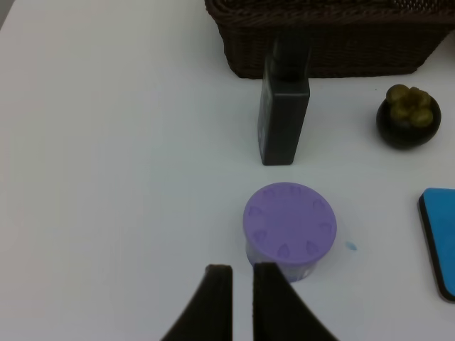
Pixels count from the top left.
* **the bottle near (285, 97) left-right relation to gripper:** right
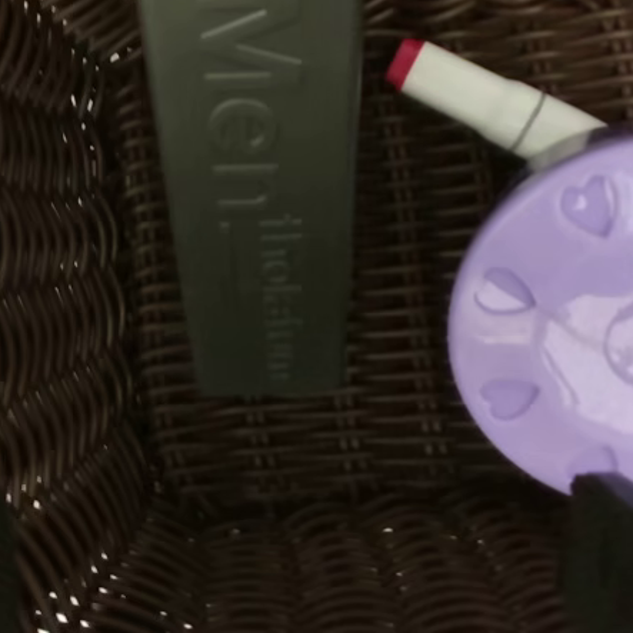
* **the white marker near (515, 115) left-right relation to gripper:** right
